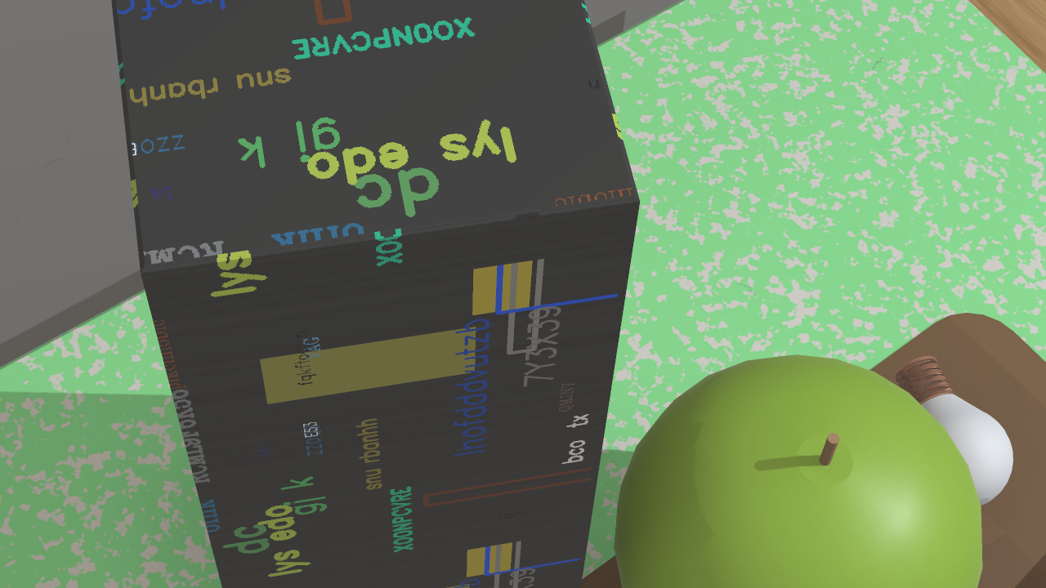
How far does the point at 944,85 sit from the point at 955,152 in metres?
0.024

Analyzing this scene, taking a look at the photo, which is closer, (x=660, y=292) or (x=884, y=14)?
(x=660, y=292)

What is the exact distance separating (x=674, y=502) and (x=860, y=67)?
19.8 cm

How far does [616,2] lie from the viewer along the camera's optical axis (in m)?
0.650

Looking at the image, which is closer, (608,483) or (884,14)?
(608,483)

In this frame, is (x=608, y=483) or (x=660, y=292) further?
(x=660, y=292)

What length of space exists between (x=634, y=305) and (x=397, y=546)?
155mm

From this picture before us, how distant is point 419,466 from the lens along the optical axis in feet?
1.127

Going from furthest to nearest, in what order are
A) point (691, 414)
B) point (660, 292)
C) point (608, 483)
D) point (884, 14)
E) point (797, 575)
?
point (884, 14) → point (660, 292) → point (608, 483) → point (691, 414) → point (797, 575)

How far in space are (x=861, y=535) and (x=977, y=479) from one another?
0.079m

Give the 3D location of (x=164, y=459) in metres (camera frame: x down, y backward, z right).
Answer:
(0.042, -0.480, -0.091)

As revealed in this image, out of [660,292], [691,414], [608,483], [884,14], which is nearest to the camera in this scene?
[691,414]

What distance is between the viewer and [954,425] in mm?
464

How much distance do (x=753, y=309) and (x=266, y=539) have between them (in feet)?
0.635

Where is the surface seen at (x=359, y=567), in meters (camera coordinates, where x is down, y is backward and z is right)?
(0.055, -0.377, -0.033)

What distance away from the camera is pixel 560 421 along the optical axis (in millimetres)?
339

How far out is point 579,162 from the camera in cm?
28.5

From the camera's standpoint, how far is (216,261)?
0.274 metres

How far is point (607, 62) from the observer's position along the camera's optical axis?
553 millimetres

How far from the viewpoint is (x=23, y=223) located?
0.541m

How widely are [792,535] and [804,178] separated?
0.542 ft

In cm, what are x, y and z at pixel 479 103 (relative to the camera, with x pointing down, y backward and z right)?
(-2.9, -29.0, -0.7)

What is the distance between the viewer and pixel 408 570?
382mm
